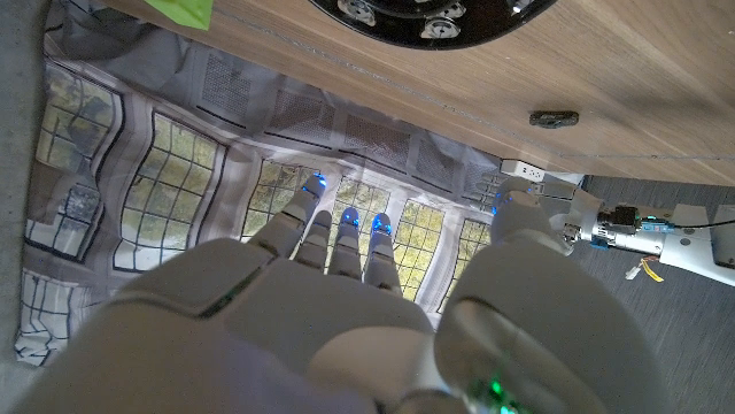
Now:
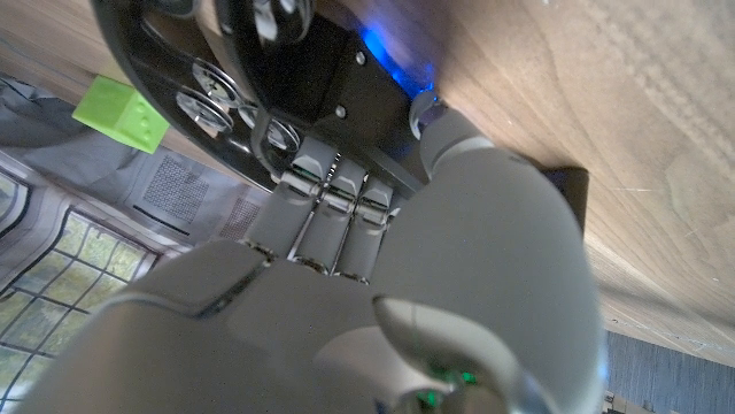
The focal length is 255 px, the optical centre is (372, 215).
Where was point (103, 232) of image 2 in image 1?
[183, 129]
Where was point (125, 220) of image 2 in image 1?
[194, 118]
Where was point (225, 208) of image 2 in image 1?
[269, 101]
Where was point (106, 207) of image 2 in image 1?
[177, 108]
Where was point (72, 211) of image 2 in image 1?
[156, 112]
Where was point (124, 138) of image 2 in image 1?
[183, 14]
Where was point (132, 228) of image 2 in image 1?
[201, 125]
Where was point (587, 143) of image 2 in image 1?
out of view
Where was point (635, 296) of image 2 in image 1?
[666, 100]
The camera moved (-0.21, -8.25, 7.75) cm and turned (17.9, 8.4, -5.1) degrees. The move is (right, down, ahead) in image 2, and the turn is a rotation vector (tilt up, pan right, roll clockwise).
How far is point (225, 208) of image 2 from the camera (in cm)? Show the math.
In image 1: (269, 101)
Lens distortion: small, but non-square pixels can throw off triangulation
Depth by eye ≈ 65.4 cm
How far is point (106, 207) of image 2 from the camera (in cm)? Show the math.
In image 1: (177, 108)
Lens distortion: small, but non-square pixels can throw off triangulation
Depth by eye ≈ 54.3 cm
